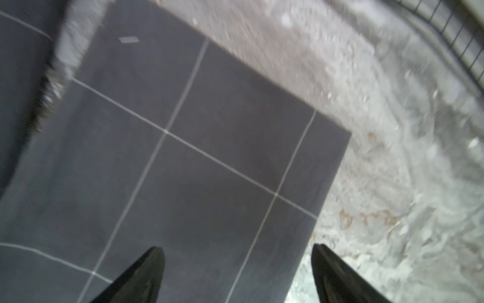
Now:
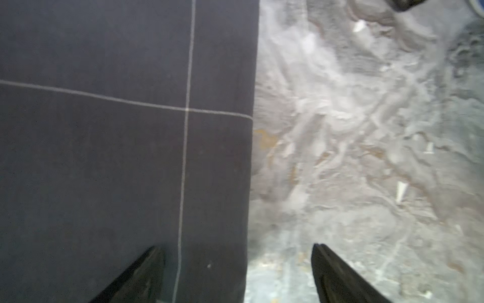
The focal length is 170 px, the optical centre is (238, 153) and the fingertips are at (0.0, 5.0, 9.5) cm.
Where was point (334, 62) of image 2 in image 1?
[448, 169]
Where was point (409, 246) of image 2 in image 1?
out of view
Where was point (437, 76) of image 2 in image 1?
out of view
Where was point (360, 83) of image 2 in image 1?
[466, 189]
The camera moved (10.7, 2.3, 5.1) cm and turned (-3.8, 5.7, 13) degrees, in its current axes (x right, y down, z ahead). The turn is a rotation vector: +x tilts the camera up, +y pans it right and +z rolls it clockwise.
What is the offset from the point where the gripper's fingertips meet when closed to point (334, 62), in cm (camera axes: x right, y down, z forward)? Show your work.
Same point in image 1: (448, 169)
Lens distortion: small
Without the rotation = (448, 169) rotated by (3.8, -5.7, -13) degrees = (408, 116)
Disparity in x = 408 - 334 = 74 px
Pixels from centre = 408 - 238 = 170 px
Depth = (focal length * move right - pixels from centre * move ahead) / disparity = (170 * 10.7 - 170 * 5.1) / 74 = (1819 - 867) / 74 = 952 / 74 = 12.9 cm
Right of the camera: about 7.3 cm
Down from the camera: about -6.5 cm
From the fingertips = (right, down, depth) - fingertips = (7.3, -6.5, 12.9) - (0.0, 5.0, 9.5) = (7.3, -11.5, 3.4) cm
Between the fingers? no
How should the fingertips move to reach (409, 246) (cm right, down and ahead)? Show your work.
Same point in image 1: out of view, so can't triangulate
Depth: about 14.2 cm
Right of the camera: about 14.4 cm
Down from the camera: about 7.3 cm
From the fingertips = (right, down, depth) - fingertips = (14.4, 7.3, 14.2) - (0.0, 5.0, 9.5) = (14.4, 2.3, 4.7) cm
Between the fingers? no
